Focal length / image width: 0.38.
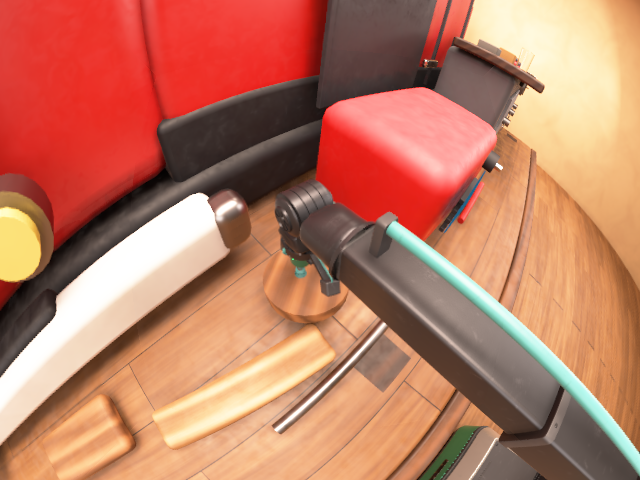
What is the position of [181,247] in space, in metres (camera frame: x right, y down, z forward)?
(-0.233, 0.013, 0.362)

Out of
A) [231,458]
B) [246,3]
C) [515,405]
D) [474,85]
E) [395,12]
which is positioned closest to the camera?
[515,405]

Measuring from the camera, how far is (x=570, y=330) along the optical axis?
0.911 m

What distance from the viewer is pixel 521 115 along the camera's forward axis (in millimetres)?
2011

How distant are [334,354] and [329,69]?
625 millimetres

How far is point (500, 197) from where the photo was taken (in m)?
0.843

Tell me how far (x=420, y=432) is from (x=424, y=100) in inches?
32.44

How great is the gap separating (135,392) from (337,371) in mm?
445

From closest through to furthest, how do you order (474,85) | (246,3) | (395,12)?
(246,3) → (395,12) → (474,85)

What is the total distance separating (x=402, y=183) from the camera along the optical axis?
0.422m

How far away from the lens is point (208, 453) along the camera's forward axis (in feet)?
0.996

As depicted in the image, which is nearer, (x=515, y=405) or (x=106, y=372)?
(x=515, y=405)

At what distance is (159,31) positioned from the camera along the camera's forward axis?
0.216m

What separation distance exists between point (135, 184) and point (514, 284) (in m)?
1.055

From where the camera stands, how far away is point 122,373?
14.00 inches

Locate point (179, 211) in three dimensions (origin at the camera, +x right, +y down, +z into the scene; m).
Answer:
(-0.249, -0.051, 0.378)

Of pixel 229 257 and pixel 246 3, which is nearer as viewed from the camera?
pixel 246 3

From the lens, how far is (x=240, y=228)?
1.431ft

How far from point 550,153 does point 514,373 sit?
3.517 metres

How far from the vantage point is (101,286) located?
279 millimetres

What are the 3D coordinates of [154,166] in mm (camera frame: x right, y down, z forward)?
(-331, -147, 390)

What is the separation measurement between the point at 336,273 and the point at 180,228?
0.271 meters
